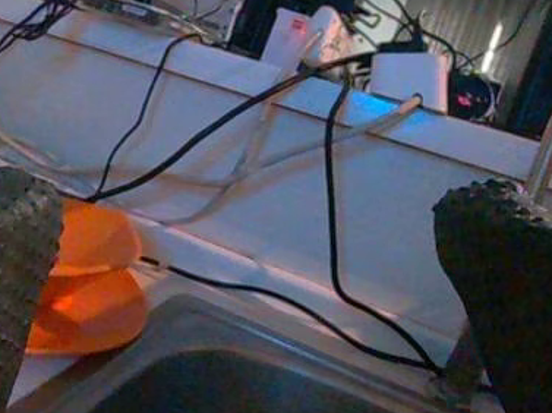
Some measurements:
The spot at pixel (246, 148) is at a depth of 586 millimeters.
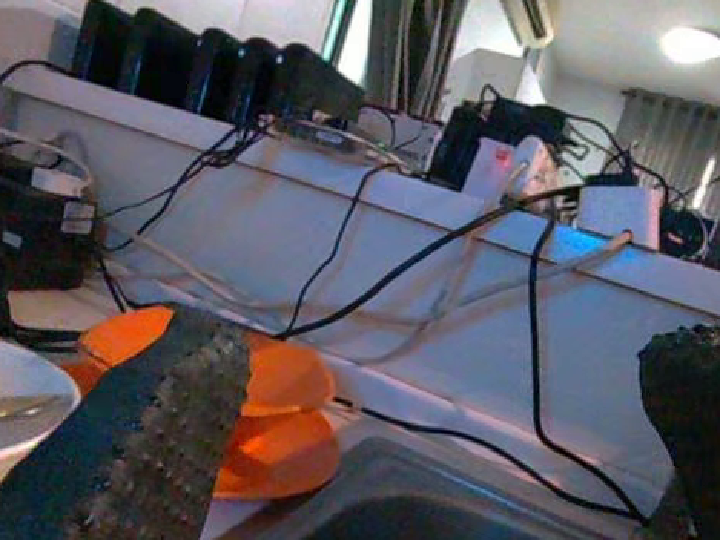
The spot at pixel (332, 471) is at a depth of 460 millimeters.
